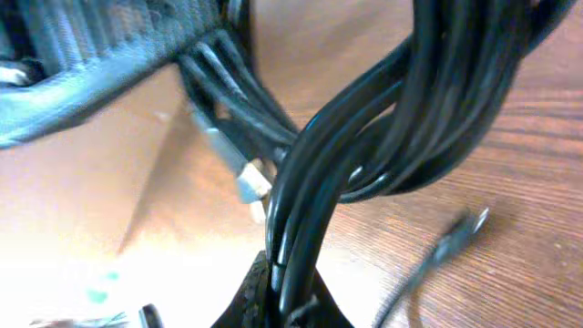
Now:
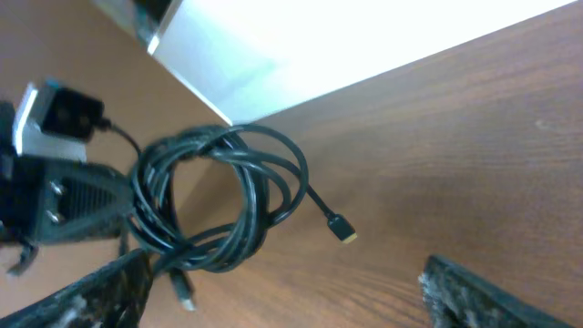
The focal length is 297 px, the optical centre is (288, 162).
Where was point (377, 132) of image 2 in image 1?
out of view
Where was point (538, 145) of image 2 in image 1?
out of view
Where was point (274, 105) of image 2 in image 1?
out of view
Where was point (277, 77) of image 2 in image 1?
out of view
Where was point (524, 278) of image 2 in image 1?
out of view
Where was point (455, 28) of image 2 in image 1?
out of view
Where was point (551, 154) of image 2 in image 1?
out of view
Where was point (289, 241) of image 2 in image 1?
[329, 92]
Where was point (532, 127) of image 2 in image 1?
out of view
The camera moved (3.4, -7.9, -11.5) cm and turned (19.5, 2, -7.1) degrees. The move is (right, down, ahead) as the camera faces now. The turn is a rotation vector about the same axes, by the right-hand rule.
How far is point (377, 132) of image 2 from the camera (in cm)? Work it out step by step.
Same point in image 1: out of view, so can't triangulate
Depth by eye ≈ 46.4 cm
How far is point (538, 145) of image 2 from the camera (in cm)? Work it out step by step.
Same point in image 1: out of view, so can't triangulate
Depth by eye ≈ 27.4 cm
